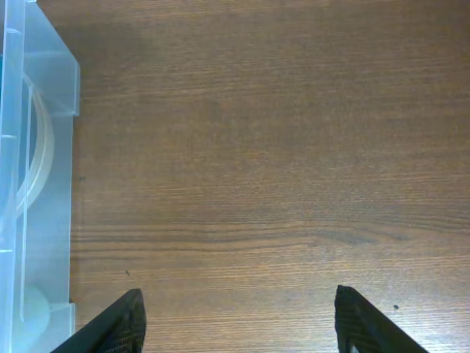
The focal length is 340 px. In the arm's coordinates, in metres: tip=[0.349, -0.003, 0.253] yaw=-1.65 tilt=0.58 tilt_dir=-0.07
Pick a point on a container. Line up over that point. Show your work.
Container: at (2, 271)
Where the gripper would land: (235, 256)
Gap right in the image: about -0.157 m
Gap up in the image: about -0.004 m
Image right, in the arm's axes = (cos(yaw), sin(yaw)) = (cos(-1.65), sin(-1.65)) = (-0.079, -0.997)
Image up, in the arm's axes = (-sin(yaw), cos(yaw)) = (0.997, -0.079)
Move = gap right * image right + gap up * image up = -0.157 * (-0.079, -0.997) + (-0.004) * (0.997, -0.079) = (0.008, 0.157) m
Goal = tip + move = (0.349, -0.003) + (0.008, 0.157) = (0.357, 0.154) m
Distance to move = sqrt(0.008^2 + 0.157^2) = 0.157 m
Lined up already (within 0.02 m)? 0.157 >= 0.02, so no
